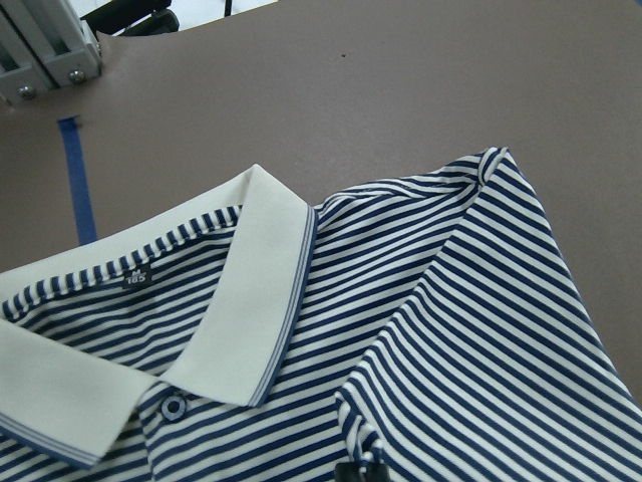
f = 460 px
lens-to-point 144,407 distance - 8.2 in
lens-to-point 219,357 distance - 8.4 in
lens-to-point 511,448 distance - 7.1 in
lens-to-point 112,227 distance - 10.3 in
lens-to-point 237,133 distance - 11.5 in
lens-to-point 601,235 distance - 9.5 in
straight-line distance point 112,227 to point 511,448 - 8.9 in
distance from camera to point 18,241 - 10.3 in
